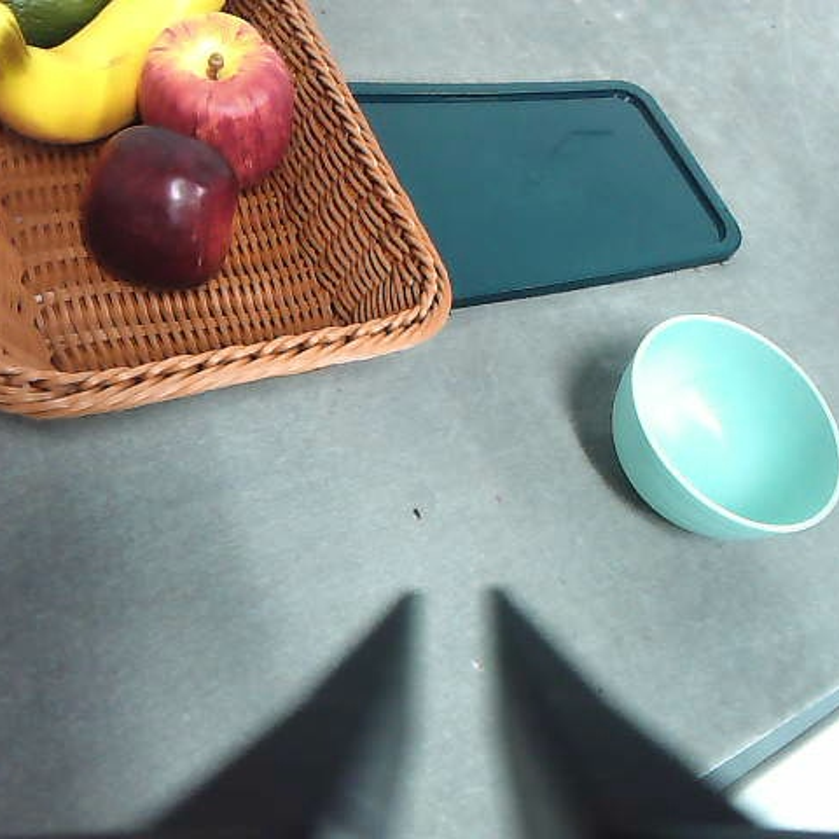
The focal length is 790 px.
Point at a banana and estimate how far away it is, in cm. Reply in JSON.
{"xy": [84, 69], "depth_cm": 34.2}
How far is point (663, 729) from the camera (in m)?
0.356
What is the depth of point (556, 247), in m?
0.480
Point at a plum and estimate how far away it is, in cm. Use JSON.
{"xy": [163, 203], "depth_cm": 31.8}
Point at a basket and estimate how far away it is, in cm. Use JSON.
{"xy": [373, 298], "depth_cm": 37.3}
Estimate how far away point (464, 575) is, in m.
0.358
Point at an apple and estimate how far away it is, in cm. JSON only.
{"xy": [219, 91], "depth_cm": 34.4}
